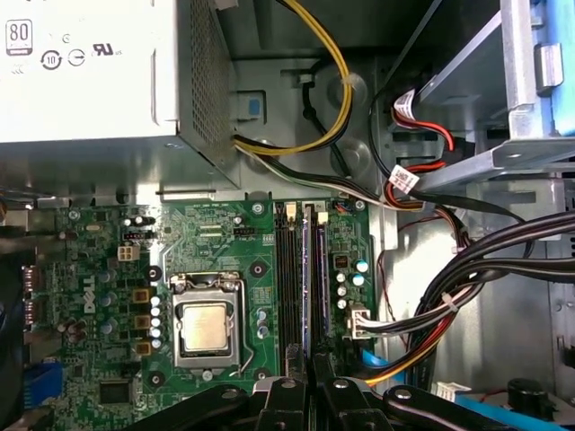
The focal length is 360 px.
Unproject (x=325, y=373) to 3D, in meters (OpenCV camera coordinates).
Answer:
(0.014, 0.053, 0.123)

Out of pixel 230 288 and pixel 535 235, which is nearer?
pixel 535 235

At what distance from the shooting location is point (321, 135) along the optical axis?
0.877ft

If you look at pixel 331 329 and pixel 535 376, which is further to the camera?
pixel 535 376

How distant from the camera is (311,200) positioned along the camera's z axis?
256 mm

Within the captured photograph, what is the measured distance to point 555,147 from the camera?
0.397 ft

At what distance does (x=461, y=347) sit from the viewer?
269 millimetres

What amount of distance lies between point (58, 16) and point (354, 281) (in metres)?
0.21

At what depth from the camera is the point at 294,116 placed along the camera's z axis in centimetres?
26.8

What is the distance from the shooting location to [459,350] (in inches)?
10.57

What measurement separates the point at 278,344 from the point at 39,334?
16.5 cm

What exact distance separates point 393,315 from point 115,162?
19.3cm

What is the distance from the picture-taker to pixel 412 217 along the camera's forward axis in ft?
0.88

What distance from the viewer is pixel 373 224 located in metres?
0.26

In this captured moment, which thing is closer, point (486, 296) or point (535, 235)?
point (535, 235)

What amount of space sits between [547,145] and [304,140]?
17.1 centimetres

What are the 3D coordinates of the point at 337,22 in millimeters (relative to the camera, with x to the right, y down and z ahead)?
(32, -123, 220)

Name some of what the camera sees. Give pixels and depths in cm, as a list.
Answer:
- processor socket [206,329]: 24.5 cm
